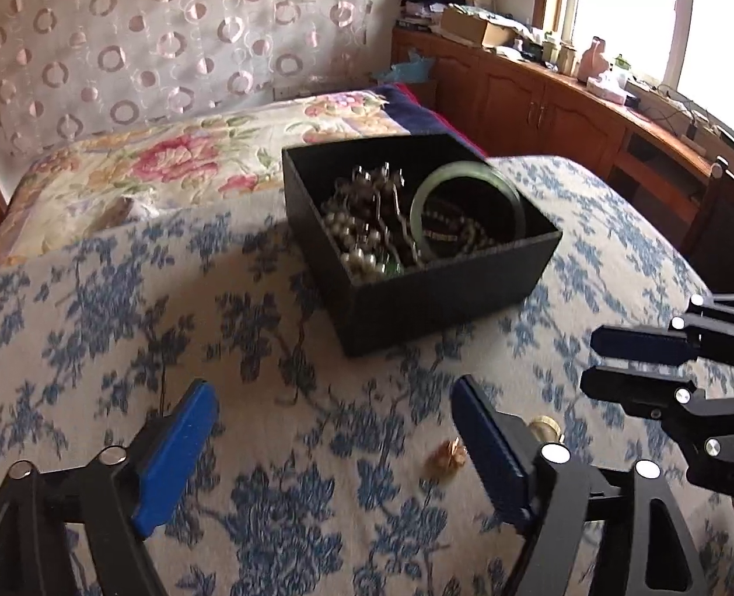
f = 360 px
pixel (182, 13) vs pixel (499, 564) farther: pixel (182, 13)
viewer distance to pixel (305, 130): 102.3 centimeters
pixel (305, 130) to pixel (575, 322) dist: 102.7 centimeters
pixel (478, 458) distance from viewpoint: 8.8 centimeters
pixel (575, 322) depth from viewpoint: 21.2 centimeters
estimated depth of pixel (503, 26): 124.1 centimeters
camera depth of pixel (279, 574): 11.0 centimeters
